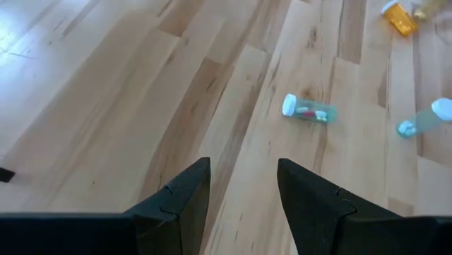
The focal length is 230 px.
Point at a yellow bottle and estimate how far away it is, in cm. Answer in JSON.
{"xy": [394, 13], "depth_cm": 39.1}
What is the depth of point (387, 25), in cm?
39.7
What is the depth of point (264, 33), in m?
0.348
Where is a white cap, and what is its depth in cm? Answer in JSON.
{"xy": [441, 105], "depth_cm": 24.0}
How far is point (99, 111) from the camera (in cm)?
26.2
